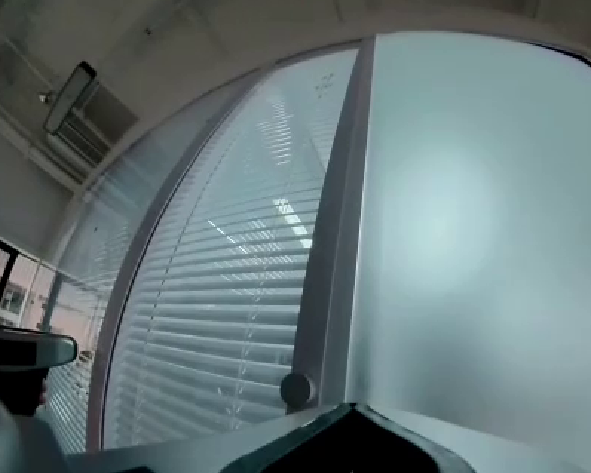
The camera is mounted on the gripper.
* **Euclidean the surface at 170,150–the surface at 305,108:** 0.52 metres
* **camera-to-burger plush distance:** not found
